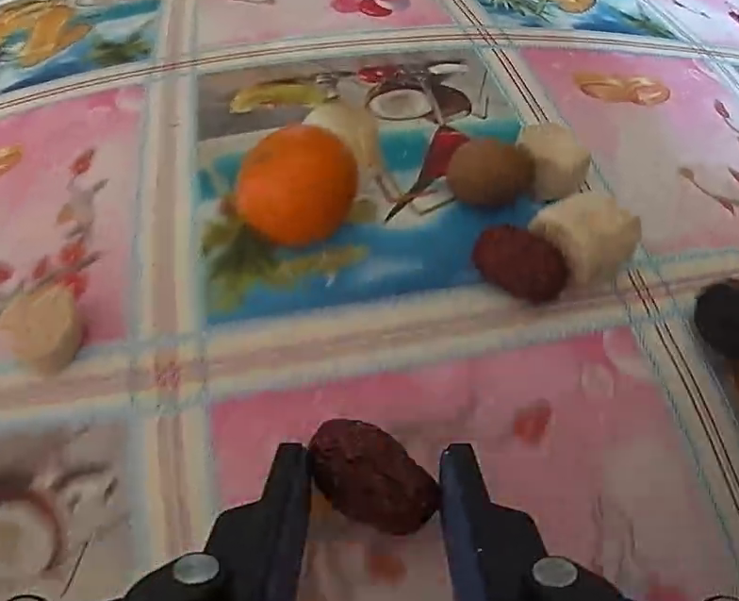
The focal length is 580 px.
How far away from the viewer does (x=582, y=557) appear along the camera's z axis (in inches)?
4.63

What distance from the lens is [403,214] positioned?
17.6cm

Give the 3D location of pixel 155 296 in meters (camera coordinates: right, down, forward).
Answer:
(-0.060, -0.001, 0.154)

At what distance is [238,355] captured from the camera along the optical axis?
0.145 m

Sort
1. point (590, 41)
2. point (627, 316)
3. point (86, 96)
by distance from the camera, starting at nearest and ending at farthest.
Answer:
point (627, 316) < point (86, 96) < point (590, 41)

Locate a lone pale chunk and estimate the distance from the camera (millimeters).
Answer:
[48,330], 135 millimeters

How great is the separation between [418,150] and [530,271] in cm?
6.7

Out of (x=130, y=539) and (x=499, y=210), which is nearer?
(x=130, y=539)

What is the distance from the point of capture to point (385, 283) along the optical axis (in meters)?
0.161

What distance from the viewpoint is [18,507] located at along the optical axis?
11.6cm

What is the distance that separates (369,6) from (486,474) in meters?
0.224

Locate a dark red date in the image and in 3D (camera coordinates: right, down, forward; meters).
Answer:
[378, 493], at (0.002, 0.037, 0.108)

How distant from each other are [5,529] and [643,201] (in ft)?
0.720

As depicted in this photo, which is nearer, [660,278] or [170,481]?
[170,481]

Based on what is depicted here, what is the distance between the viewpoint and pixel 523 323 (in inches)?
6.11

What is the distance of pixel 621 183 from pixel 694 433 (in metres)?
0.096

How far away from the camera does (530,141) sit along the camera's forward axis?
0.175 meters

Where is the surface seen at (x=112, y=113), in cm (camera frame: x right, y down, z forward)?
(-9.9, -7.3, 20.1)

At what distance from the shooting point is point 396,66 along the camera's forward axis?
223 mm

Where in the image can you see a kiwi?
(488, 173)
